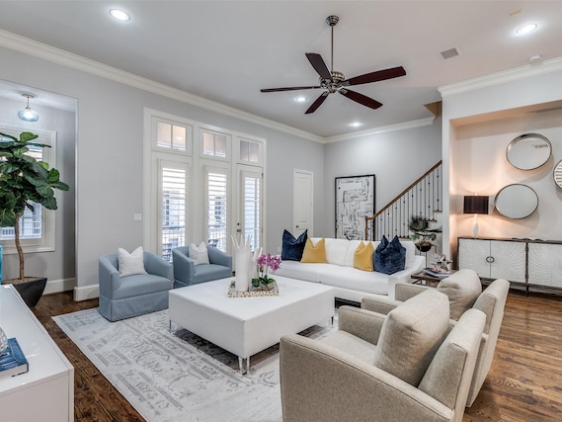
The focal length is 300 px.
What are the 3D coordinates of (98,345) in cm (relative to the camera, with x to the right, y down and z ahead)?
(-169, 125, 292)

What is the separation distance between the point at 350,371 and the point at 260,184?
5402 millimetres

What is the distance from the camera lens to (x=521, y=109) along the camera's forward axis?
13.9 ft

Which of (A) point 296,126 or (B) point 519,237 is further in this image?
(A) point 296,126

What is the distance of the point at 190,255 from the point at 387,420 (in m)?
3.98

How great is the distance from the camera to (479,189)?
5.08 metres

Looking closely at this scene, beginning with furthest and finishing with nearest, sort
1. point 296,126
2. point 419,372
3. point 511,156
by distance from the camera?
point 296,126
point 511,156
point 419,372

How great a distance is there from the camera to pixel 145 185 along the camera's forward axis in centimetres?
478

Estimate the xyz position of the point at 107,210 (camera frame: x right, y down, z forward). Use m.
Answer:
(-2.44, -0.01, 4.42)

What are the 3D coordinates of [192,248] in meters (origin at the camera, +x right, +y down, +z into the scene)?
(-1.35, 0.57, 4.72)

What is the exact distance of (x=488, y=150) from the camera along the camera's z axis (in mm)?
4998

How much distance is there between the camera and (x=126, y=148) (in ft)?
15.1

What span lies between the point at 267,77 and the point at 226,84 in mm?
713

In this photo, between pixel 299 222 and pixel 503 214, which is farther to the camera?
pixel 299 222

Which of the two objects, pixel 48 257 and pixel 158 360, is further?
pixel 48 257

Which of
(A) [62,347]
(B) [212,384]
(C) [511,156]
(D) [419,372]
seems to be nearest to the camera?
(D) [419,372]

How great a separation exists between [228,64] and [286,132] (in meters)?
3.08

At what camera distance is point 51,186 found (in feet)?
13.1

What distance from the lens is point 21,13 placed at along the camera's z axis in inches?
127

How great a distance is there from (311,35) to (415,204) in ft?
13.8

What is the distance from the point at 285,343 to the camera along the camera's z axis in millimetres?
1554

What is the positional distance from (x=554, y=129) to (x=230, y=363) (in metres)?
5.51

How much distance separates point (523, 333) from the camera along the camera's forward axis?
3.04 meters
